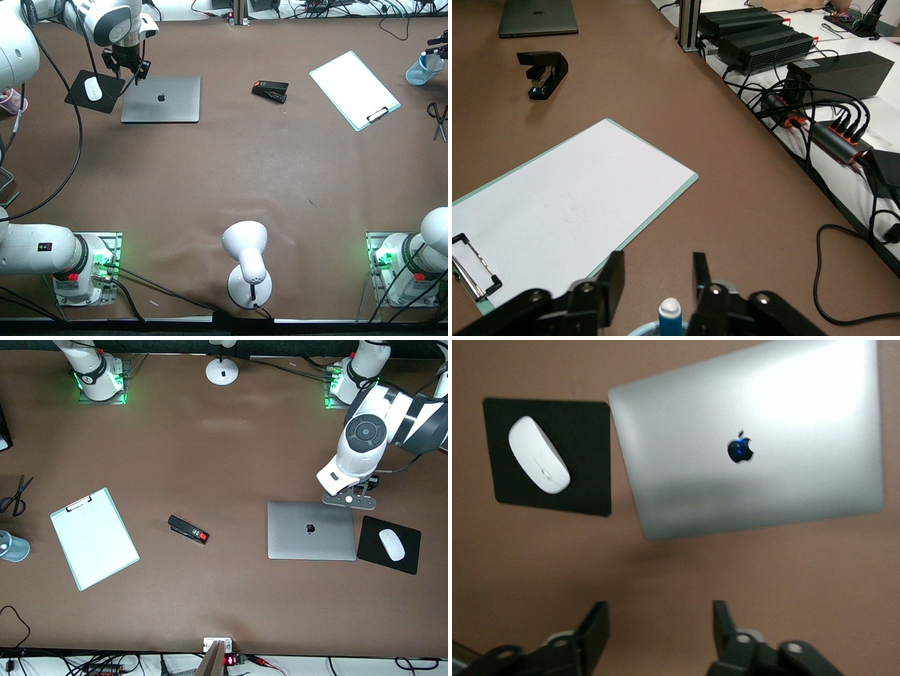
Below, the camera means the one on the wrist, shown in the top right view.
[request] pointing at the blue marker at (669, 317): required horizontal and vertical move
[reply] 0.2 in right, 1.7 in down.
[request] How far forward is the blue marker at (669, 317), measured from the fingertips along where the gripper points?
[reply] Approx. 0.5 in.
